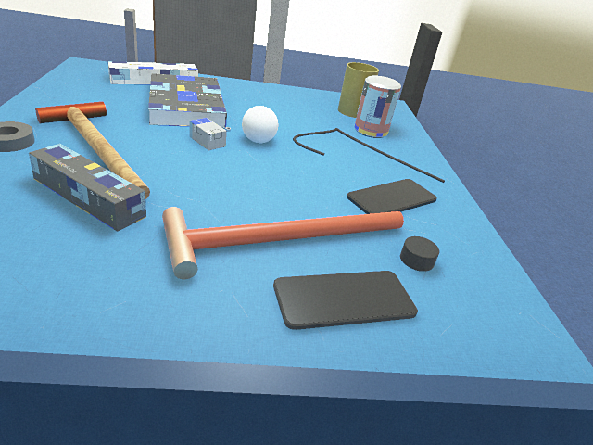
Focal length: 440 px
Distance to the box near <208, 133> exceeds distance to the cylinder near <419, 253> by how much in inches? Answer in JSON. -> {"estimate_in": 7.4}
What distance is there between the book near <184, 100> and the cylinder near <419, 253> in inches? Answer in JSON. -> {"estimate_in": 21.8}
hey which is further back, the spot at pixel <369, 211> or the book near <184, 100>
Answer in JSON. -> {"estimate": "book near <184, 100>"}
